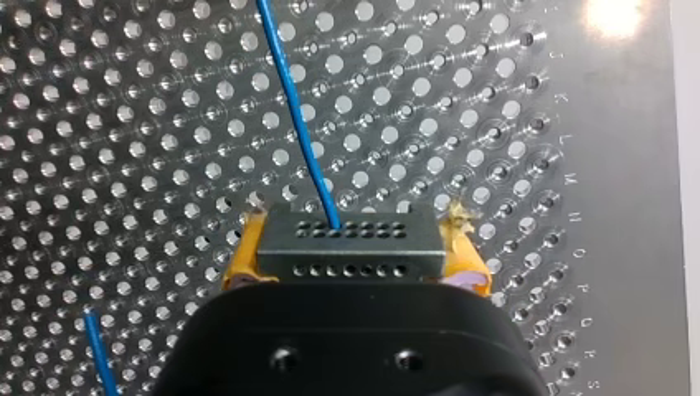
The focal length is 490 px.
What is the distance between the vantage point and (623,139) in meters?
0.24

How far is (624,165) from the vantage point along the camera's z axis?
24.1cm

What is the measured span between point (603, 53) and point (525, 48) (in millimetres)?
35

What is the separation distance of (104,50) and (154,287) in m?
0.14

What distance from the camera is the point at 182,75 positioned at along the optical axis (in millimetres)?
263

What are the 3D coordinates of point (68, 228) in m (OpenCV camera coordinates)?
(-0.170, 0.015, 0.301)

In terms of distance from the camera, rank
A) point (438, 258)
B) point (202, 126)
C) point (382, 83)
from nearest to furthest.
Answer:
point (438, 258), point (382, 83), point (202, 126)

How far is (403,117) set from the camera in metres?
0.25

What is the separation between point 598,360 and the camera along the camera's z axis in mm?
272

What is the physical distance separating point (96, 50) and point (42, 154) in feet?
0.24

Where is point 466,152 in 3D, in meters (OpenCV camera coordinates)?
(0.060, -0.026, 0.251)

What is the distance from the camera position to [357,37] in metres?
0.24

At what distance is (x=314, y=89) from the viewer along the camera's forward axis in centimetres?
25.3

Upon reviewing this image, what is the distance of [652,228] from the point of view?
247 millimetres

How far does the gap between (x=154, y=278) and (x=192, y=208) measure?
0.05 metres

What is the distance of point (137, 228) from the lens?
0.29 metres

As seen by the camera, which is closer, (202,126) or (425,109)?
(425,109)

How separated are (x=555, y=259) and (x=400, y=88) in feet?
0.40

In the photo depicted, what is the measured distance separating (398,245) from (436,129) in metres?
0.14

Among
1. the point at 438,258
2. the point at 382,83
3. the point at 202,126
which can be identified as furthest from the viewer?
the point at 202,126

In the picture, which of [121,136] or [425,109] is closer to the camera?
[425,109]

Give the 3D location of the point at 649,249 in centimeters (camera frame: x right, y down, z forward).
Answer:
(15.2, 2.3, 25.0)
